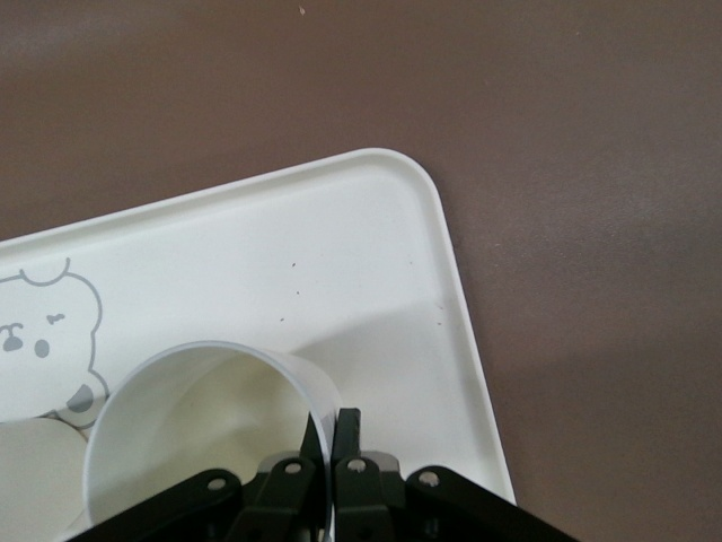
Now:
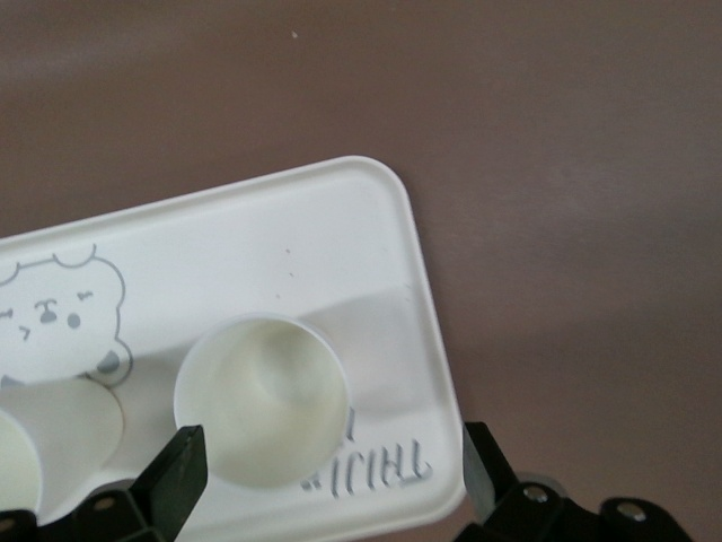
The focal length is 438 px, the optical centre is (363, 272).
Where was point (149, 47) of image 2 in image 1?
[135, 30]
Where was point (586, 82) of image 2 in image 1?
[655, 56]
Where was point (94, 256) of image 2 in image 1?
[67, 272]
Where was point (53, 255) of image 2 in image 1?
[21, 271]
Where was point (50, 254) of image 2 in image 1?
[17, 270]
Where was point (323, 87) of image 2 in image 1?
[336, 70]
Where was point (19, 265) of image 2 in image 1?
out of view
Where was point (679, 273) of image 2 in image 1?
out of view
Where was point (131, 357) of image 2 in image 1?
[107, 392]
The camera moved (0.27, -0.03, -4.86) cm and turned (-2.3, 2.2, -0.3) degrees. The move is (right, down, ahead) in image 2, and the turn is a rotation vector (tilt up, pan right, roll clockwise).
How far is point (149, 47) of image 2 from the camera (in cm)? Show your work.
Same point in image 1: (135, 30)
Lens distortion: small
With the camera's turn undone = (135, 30) rotated by (2.3, -2.2, 0.3) degrees = (109, 0)
Disparity in y = 0 - 47 = -47 px
Pixels from centre = 0 - 272 = -272 px
Depth = (focal length · move down - pixels from centre · move ahead) / disparity = (438 · (-0.03) - (-272) · (-4.86)) / (-47) = (-13.14 - 1321.92) / (-47) = -1335.06 / (-47) = 28.4 cm
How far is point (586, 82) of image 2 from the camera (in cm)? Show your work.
Same point in image 1: (655, 56)
Lens distortion: small
With the camera's turn undone = (655, 56) rotated by (2.3, -2.2, 0.3) degrees = (638, 41)
Disparity in x = 638 - 586 = 52 px
Pixels from centre = 638 - 363 = 275 px
Depth = (focal length · move right - pixels from centre · move ahead) / disparity = (438 · 0.27 - 275 · (-4.86)) / 52 = (118.26 - (-1336.5)) / 52 = 1454.76 / 52 = 28.0 cm
